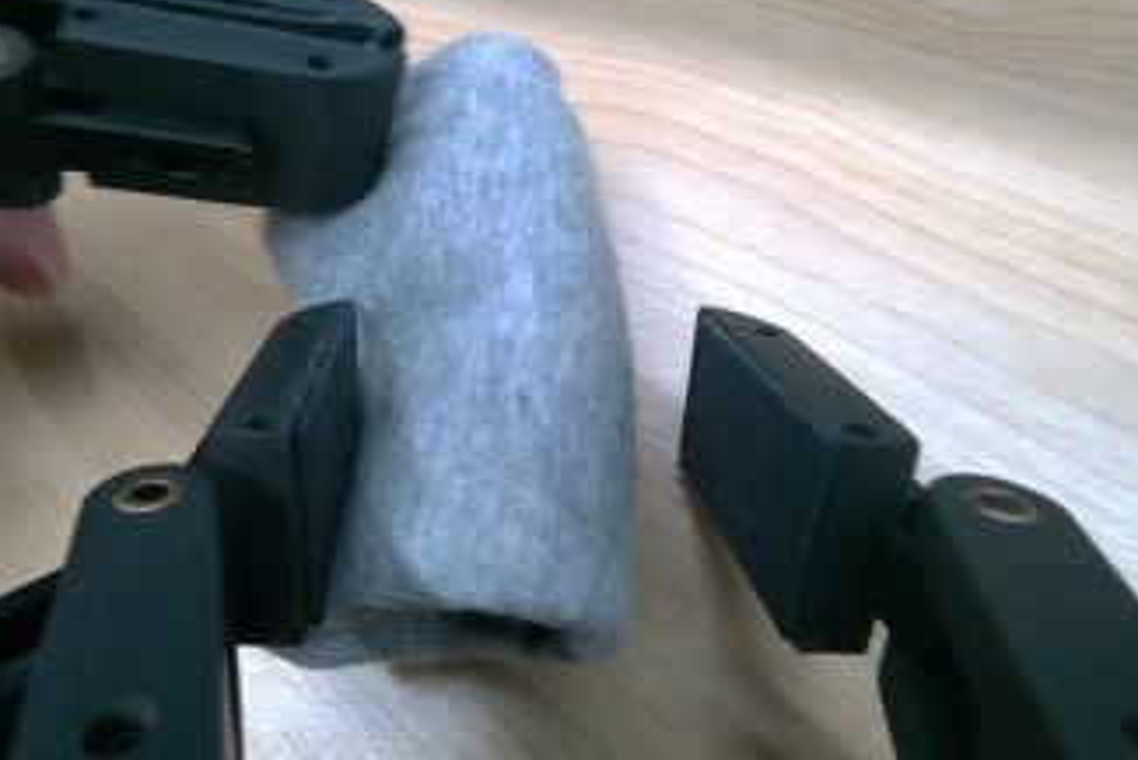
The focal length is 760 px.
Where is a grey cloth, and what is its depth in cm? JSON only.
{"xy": [484, 544], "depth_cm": 6.5}
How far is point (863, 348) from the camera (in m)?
0.109
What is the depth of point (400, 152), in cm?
9.5
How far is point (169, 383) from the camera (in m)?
0.144
